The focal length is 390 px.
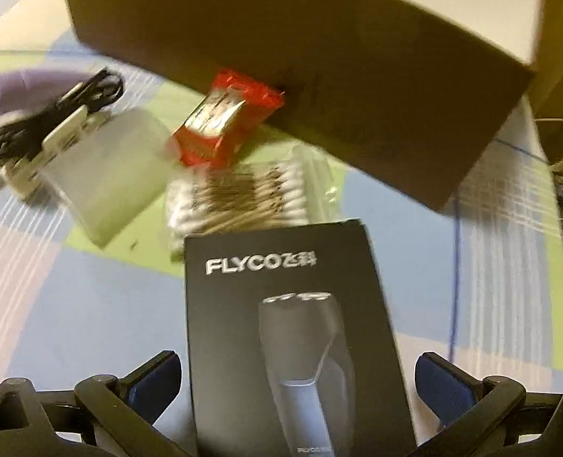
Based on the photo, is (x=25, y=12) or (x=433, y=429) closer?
(x=433, y=429)

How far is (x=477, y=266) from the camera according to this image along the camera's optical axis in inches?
8.46

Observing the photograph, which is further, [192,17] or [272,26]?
[192,17]

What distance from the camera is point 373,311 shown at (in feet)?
0.48

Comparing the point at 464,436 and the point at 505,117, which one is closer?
the point at 464,436

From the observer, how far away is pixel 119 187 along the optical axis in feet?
0.68

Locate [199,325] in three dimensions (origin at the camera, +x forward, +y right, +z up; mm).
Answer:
(141, -30, -35)

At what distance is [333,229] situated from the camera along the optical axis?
0.17 metres

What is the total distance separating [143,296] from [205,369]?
0.242 feet

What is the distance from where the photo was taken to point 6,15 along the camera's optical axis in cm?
34.4

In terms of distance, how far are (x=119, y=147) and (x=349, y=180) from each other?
139 millimetres

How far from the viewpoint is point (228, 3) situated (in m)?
0.19

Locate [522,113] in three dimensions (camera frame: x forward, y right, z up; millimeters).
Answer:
(298, 214, 109)

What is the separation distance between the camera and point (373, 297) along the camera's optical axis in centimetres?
15.1

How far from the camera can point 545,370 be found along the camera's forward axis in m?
0.18

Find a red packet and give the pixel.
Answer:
(225, 118)

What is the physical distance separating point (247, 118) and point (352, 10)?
94mm

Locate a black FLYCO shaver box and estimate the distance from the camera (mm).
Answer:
(294,340), 140 mm

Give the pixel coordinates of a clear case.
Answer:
[108, 171]

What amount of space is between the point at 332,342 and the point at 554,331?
0.16 metres
